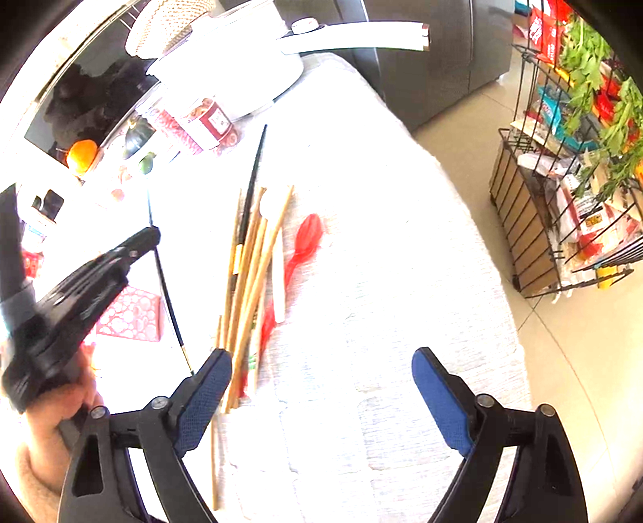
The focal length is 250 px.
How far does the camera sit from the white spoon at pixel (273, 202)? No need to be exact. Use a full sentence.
The white spoon at pixel (273, 202) sits 245 mm from the camera.
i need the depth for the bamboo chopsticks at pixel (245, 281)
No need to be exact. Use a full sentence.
The camera sees the bamboo chopsticks at pixel (245, 281) at a depth of 239 mm.
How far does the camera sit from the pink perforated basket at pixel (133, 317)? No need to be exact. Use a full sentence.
The camera's distance to the pink perforated basket at pixel (133, 317) comes out to 231 mm.
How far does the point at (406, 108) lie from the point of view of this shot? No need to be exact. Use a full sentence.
The point at (406, 108) has a depth from the camera of 461 mm.
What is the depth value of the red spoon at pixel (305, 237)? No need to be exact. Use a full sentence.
The red spoon at pixel (305, 237) sits 227 mm from the camera.
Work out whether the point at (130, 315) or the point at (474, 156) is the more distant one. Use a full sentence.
Between the point at (130, 315) and the point at (474, 156), the one lying at greater depth is the point at (474, 156).
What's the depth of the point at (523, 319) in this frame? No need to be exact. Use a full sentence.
From the lens, the point at (523, 319) is about 402 mm away.
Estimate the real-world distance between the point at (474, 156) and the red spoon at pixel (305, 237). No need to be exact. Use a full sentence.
The Euclidean distance from the point at (474, 156) to the red spoon at pixel (305, 237) measures 585 mm.
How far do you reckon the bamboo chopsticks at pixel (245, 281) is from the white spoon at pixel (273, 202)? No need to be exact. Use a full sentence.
The vector from the bamboo chopsticks at pixel (245, 281) to the white spoon at pixel (273, 202) has a length of 87 mm.
